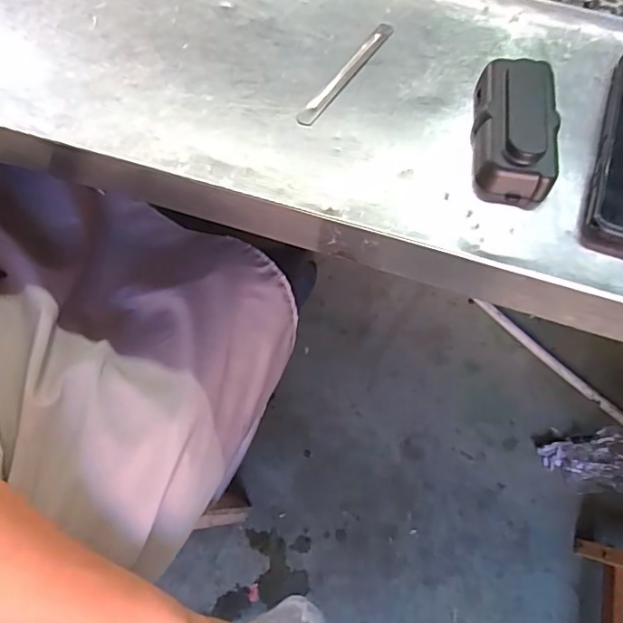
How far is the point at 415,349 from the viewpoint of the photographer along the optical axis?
1109mm

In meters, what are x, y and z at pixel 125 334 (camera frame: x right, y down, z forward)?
(-0.158, 0.020, 0.453)

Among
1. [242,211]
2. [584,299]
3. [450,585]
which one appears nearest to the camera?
[584,299]

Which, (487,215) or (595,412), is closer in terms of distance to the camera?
(487,215)

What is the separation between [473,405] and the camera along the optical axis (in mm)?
1045

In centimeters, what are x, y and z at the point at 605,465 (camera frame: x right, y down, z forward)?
(53.7, 28.2, 97.3)

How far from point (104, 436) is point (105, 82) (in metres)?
0.258

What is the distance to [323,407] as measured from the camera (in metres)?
1.079

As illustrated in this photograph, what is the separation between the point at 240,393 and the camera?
474 mm

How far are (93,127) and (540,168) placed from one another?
299 mm

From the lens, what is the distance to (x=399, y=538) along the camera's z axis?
96.7cm

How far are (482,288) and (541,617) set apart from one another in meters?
0.829

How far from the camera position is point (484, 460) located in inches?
40.04

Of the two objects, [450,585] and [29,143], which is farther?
[450,585]

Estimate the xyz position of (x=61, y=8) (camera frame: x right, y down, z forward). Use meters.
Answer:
(-0.198, -0.240, 0.422)

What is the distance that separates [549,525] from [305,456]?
0.460 meters

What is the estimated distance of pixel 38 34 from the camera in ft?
1.355

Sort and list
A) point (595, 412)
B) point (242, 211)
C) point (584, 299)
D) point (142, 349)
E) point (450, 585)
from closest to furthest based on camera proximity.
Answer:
point (584, 299)
point (242, 211)
point (142, 349)
point (450, 585)
point (595, 412)

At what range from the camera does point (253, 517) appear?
3.260 feet

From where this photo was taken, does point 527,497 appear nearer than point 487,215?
No

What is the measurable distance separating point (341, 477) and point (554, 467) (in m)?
0.397

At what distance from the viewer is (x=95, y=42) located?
0.404 metres

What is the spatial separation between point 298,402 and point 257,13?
0.791 meters
